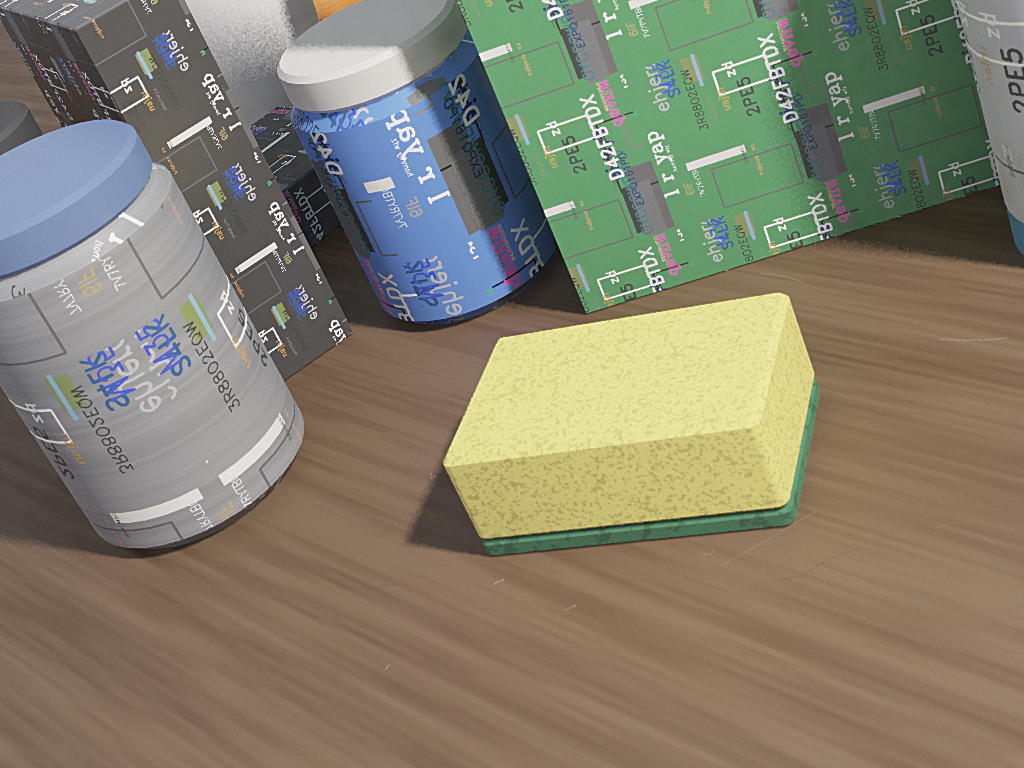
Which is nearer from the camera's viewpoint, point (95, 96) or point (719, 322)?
point (719, 322)

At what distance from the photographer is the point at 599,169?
563 millimetres

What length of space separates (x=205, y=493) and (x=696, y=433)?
0.614ft

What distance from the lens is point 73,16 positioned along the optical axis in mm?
571

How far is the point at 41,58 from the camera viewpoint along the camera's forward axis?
620 millimetres

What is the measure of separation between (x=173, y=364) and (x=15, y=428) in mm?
188

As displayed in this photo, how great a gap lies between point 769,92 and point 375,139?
0.450ft

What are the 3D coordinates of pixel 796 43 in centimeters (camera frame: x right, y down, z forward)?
(9.2, -11.0, 53.6)

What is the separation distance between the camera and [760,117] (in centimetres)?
55.1

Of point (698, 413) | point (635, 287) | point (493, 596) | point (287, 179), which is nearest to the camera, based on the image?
point (698, 413)

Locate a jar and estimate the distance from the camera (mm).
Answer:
[417, 158], 583 mm

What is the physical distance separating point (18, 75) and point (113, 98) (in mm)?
609

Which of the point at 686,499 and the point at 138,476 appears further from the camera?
the point at 138,476

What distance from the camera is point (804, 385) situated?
48.9 centimetres

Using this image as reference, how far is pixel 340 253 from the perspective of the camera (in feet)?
2.34

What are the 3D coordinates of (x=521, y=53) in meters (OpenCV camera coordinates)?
(0.003, -0.108, 0.540)

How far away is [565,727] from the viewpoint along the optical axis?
43.0cm

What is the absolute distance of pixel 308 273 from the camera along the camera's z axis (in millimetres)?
631
